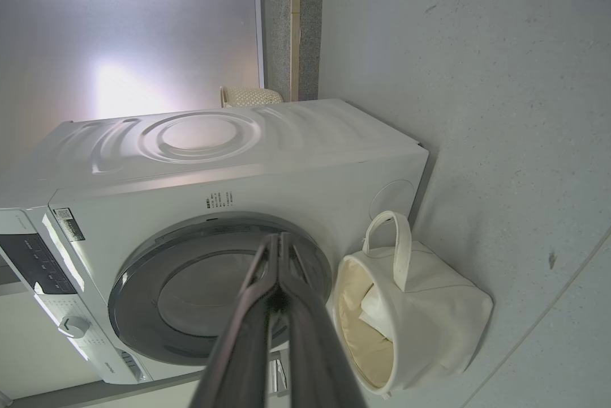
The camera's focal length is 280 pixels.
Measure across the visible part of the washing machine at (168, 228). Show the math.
True size: about 90.0 cm
Endpoints: (48, 316), (344, 102)
Apparent size = sqrt((344 - 48)^2 + (316 - 102)^2) = 365 px
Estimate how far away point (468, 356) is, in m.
0.51
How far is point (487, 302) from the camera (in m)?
0.49
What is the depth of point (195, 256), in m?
0.53
